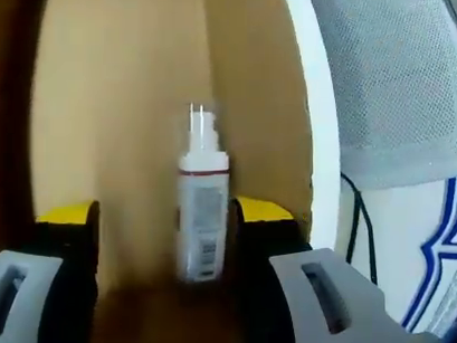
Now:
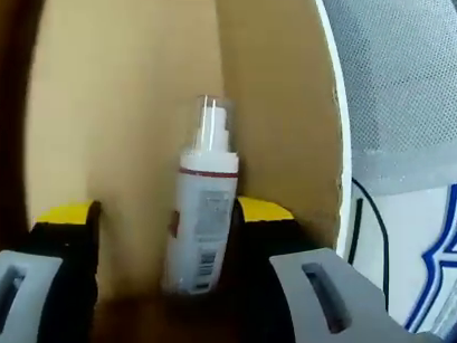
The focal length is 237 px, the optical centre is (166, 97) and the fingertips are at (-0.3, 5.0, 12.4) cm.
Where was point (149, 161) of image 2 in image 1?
[148, 161]
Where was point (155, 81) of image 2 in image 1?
[150, 84]
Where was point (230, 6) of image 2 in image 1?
[218, 12]
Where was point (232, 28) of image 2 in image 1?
[219, 33]
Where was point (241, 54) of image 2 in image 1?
[228, 58]
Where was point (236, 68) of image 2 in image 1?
[223, 72]
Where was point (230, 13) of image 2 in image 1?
[218, 20]
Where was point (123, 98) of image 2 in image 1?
[120, 102]
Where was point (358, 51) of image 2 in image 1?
[348, 48]
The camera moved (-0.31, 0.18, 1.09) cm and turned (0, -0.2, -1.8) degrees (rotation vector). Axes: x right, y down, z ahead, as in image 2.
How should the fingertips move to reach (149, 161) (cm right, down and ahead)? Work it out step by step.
Match in image 1: (148, 161)
Lens distortion: small
Without the rotation = (148, 161) rotated by (0, 0.2, 1.8) degrees = (147, 160)
Shift in x = 147 - 149 = -2 px, too small to triangulate
Depth by eye: about 13.2 cm
Right of the camera = (x - centre x) * depth / focal length = (149 - 166) * 13.2 / 237 = -0.9 cm
Down from the camera = (y - centre y) * depth / focal length = (161 - 97) * 13.2 / 237 = 3.6 cm
Offset = (right, down, depth) - fingertips = (-0.9, 3.6, 13.2) - (-0.3, 5.0, 12.4) = (-0.6, -1.4, 0.8) cm
Between the fingers? maybe
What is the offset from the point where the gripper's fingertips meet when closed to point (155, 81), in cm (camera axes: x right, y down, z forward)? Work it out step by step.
Match in image 1: (150, 84)
Lens distortion: small
Without the rotation = (150, 84) rotated by (0, 0.2, 1.8) degrees = (151, 84)
Shift in x = 151 - 155 = -4 px, too small to triangulate
Depth by eye: about 14.3 cm
Right of the camera = (x - centre x) * depth / focal length = (155 - 166) * 14.3 / 237 = -0.7 cm
Down from the camera = (y - centre y) * depth / focal length = (81 - 97) * 14.3 / 237 = -1.0 cm
Offset = (right, down, depth) - fingertips = (-0.7, -1.0, 14.3) - (-0.3, 5.0, 12.4) = (-0.4, -6.0, 1.9) cm
Between the fingers? no
